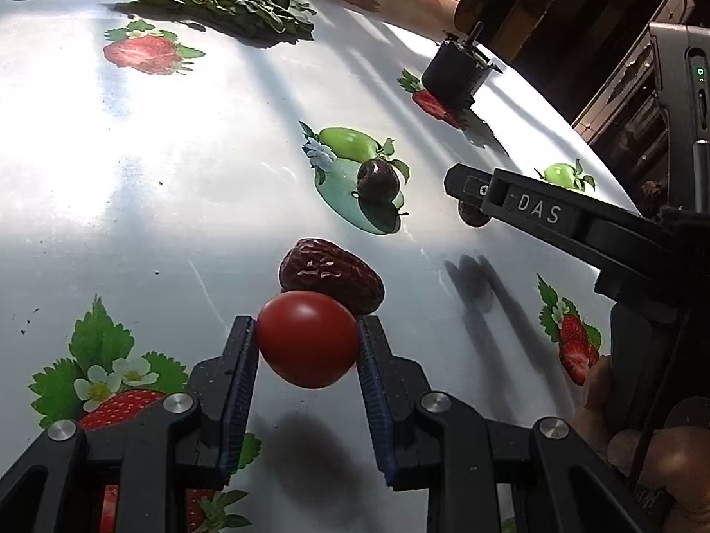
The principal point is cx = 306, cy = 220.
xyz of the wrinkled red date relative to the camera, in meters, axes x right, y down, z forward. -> (0.004, 0.016, 0.154)
